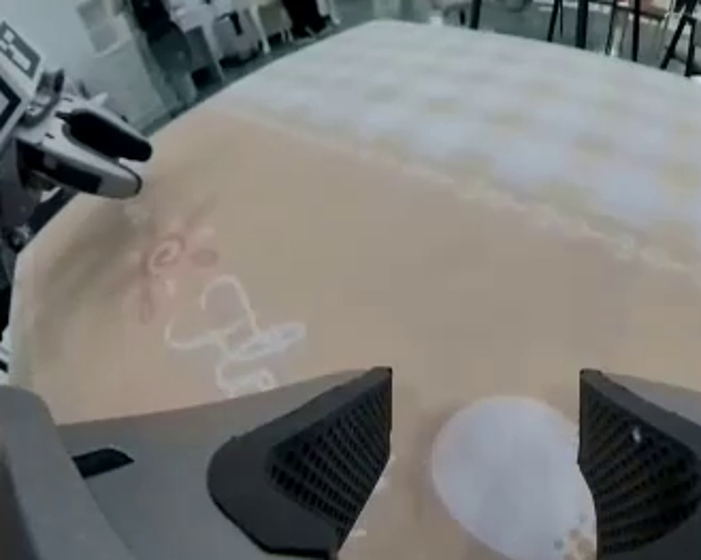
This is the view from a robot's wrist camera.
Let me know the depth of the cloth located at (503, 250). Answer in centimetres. ~16.5 cm
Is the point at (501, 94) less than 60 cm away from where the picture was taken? Yes
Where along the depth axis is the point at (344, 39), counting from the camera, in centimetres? ~47.9 cm
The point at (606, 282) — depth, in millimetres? ~130 mm
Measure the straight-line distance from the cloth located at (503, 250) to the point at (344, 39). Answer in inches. ~20.3 in
